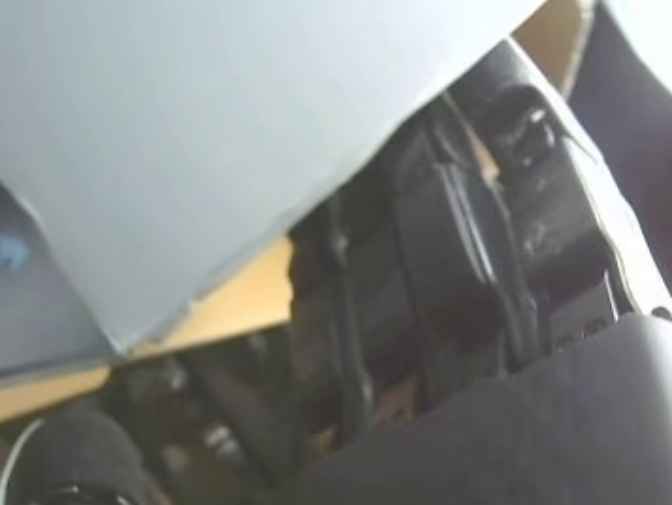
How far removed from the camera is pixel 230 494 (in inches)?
87.07

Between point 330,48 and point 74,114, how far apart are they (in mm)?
64

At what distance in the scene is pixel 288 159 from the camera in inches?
5.25

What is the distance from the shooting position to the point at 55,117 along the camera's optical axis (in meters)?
0.153

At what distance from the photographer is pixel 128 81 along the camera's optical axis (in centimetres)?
14.6

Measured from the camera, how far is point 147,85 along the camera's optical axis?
5.69 inches

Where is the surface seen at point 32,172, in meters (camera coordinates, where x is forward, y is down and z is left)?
(0.155, -0.019, 0.072)

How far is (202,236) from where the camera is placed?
0.140 metres

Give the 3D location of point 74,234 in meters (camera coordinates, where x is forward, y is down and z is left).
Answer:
(0.151, -0.004, 0.062)

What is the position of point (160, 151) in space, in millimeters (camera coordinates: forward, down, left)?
(143, -22, 39)

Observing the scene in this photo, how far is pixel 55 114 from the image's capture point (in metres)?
0.153

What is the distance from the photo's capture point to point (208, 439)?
227.5 centimetres

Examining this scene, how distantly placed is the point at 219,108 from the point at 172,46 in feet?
0.060

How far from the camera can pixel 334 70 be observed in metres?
0.130

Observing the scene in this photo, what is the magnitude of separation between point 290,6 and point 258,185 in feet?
0.122
